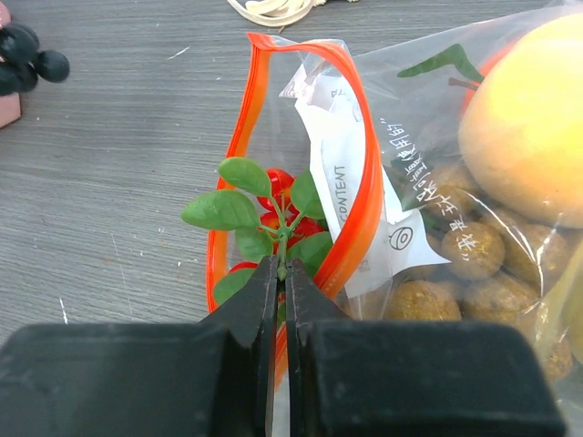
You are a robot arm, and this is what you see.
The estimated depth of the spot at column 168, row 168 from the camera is 11.7 in.
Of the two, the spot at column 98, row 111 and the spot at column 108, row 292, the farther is the spot at column 98, row 111.
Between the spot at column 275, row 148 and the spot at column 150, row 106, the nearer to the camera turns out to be the spot at column 275, row 148.
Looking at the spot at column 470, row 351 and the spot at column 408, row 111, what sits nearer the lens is the spot at column 470, row 351.
